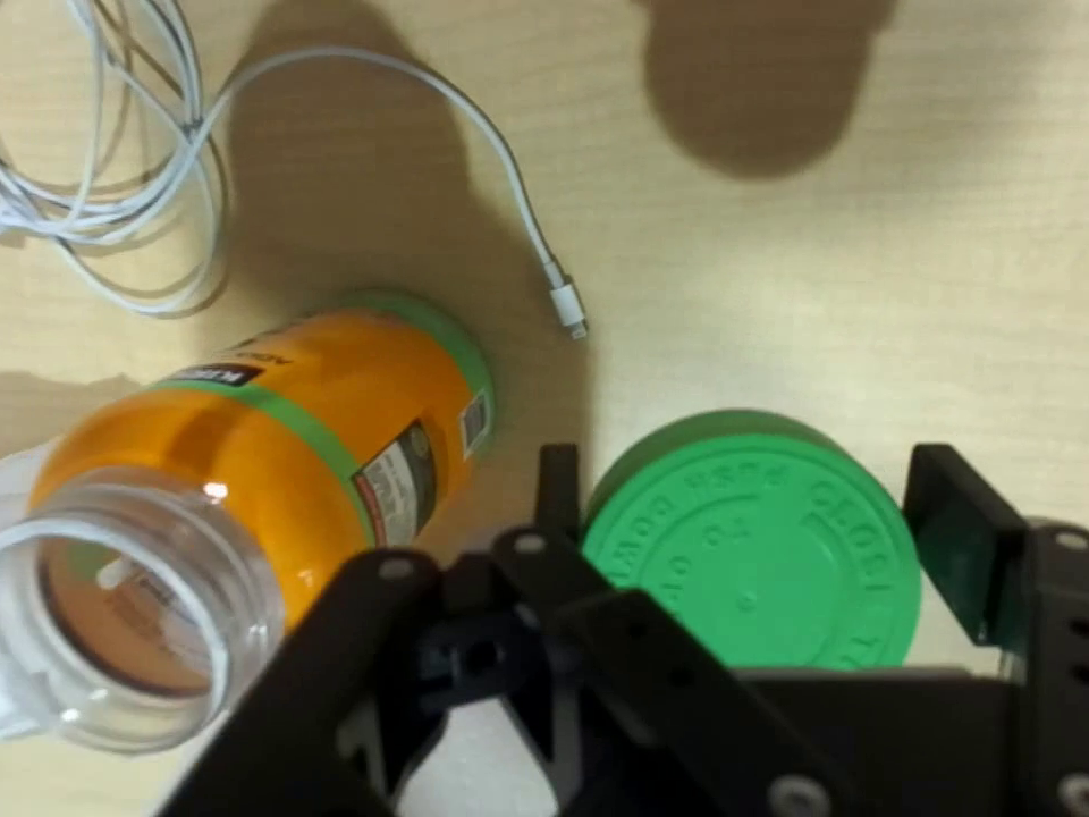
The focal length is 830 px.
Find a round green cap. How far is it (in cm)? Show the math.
Location: (764, 556)
Edges: (632, 446), (910, 646)
Apparent span = sqrt((910 - 632)**2 + (646 - 446)**2) = 342 px
Real span ~ 6.9 cm
Depth = focal length * real span / apparent span = 830 * 6.9 / 342 = 16.7 cm
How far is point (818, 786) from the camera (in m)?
0.071
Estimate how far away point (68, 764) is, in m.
0.456
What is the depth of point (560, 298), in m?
0.323
